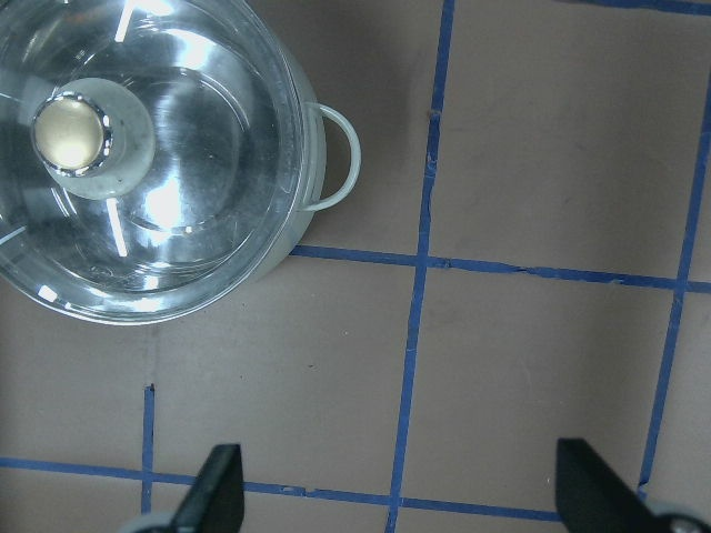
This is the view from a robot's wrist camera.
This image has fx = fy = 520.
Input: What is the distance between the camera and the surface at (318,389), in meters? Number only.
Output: 0.49
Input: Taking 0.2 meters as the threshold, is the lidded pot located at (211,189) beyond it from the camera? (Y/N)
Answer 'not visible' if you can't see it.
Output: Y
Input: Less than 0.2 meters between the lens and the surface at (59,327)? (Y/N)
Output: N
